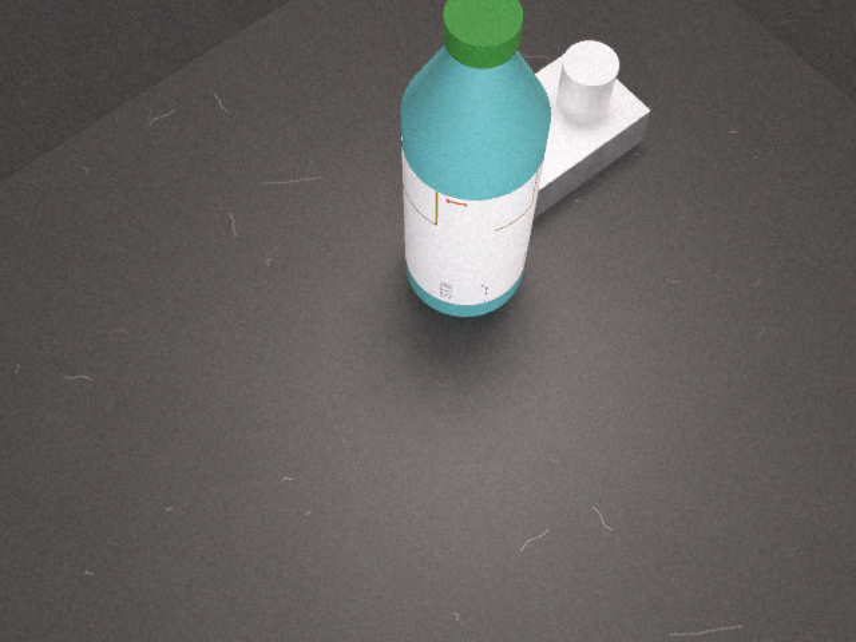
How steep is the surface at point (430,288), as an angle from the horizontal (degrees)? 90
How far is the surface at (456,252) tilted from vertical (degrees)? 0
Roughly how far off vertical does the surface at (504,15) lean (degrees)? 90
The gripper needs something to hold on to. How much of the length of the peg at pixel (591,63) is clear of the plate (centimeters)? 3.3
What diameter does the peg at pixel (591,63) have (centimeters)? 3.0
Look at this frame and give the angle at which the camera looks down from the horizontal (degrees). 65
